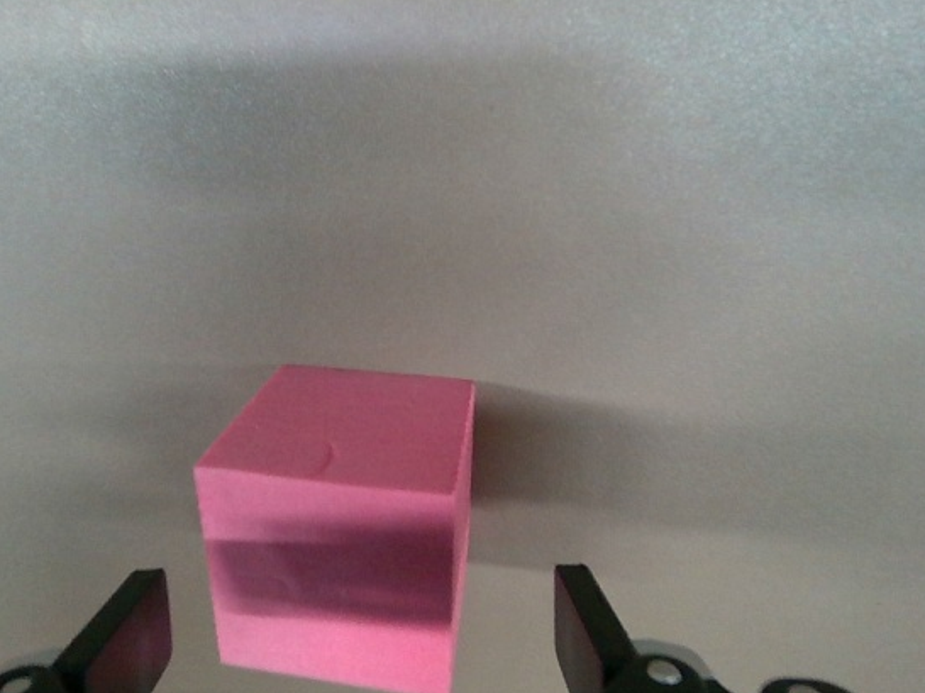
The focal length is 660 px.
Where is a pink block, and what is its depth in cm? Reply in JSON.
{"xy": [332, 490], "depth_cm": 14.4}
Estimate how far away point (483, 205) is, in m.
0.172
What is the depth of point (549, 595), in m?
0.214
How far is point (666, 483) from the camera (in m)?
0.192
